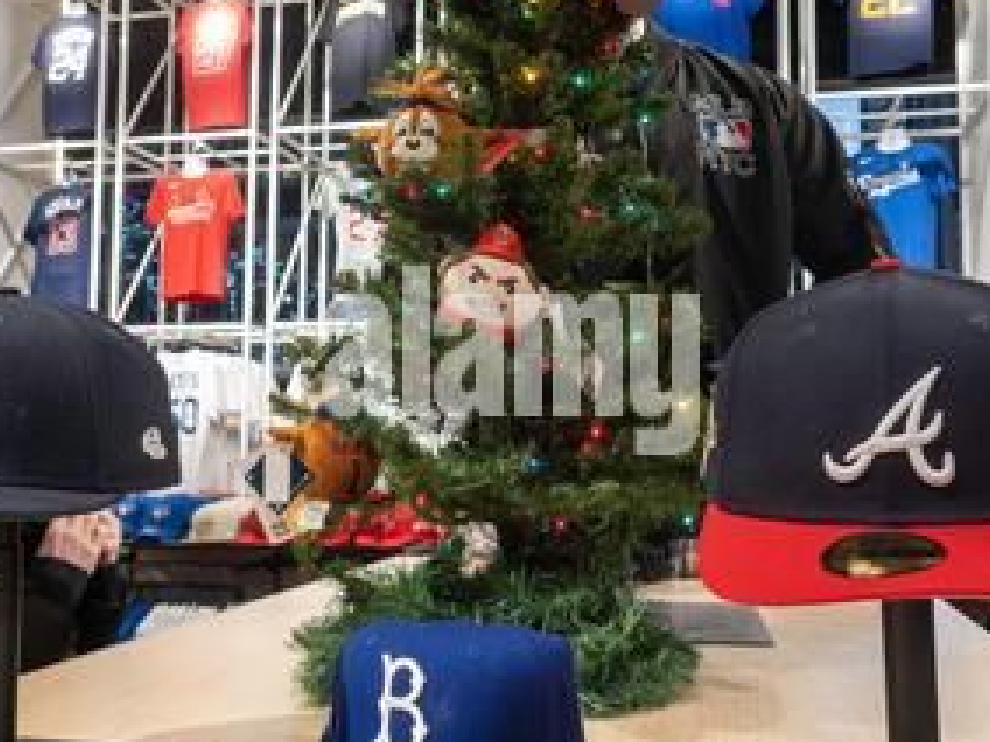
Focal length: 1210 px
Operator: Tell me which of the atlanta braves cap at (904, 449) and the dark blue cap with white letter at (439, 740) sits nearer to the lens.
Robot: the atlanta braves cap
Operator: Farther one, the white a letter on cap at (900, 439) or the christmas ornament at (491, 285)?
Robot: the christmas ornament
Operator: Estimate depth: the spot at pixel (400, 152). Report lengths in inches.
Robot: about 39.9 in
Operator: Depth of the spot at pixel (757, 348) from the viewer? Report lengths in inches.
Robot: about 25.0 in
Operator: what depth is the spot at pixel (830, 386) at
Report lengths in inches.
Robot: about 23.8 in
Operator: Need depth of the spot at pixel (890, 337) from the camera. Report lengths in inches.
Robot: about 23.7 in
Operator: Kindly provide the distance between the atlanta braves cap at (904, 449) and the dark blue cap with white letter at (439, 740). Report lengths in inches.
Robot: about 12.8 in
